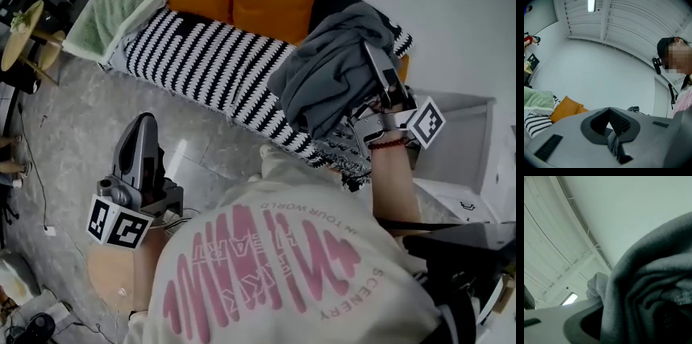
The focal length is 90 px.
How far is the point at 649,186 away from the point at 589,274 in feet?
6.463

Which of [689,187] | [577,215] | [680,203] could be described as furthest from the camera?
[577,215]

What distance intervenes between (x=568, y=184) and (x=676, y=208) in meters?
1.362

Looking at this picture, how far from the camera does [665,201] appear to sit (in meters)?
0.434

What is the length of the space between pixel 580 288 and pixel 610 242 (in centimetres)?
131.4

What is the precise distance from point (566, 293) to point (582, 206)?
1671mm

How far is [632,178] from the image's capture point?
0.468 meters

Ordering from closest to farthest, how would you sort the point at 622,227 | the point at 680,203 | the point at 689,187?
the point at 689,187, the point at 680,203, the point at 622,227

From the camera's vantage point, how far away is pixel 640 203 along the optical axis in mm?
580

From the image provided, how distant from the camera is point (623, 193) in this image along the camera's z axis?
0.614m

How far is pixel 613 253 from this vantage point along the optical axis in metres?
1.634

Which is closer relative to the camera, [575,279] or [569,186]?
[569,186]

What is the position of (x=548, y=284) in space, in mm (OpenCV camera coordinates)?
(-1099, 458, 1620)

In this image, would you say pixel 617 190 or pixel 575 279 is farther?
pixel 575 279

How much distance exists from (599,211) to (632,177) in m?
0.607

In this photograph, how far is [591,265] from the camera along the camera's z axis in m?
2.057

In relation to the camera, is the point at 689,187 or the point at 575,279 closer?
the point at 689,187

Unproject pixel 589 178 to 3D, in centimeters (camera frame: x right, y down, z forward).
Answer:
(-21.9, -77.6, 71.8)

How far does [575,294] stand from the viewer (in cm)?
164.9

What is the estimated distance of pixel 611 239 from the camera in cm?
130.6

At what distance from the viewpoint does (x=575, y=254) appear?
1.764 meters

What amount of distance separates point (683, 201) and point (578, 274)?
2.013 m

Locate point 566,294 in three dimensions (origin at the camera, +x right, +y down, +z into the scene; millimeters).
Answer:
(-879, 734, 1905)
